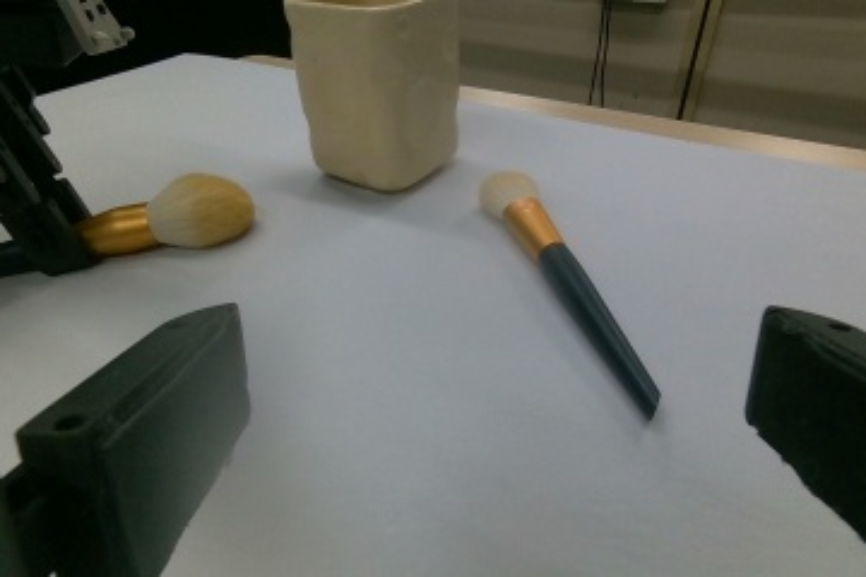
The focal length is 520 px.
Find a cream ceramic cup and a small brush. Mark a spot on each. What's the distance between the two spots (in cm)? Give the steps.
Cream ceramic cup: pixel (374, 46), depth ≈ 27.3 cm
Small brush: pixel (511, 203), depth ≈ 29.2 cm
Offset in the image plane ≈ 10.8 cm
Depth offset = 29.2 - 27.3 = 1.9 cm
Straight-line distance = √(offset in the image plane² + depth offset²) = √(10.8² + 1.9²) = 11.0 cm
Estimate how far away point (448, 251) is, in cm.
28.2
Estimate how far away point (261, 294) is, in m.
0.26
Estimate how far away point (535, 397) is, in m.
0.20
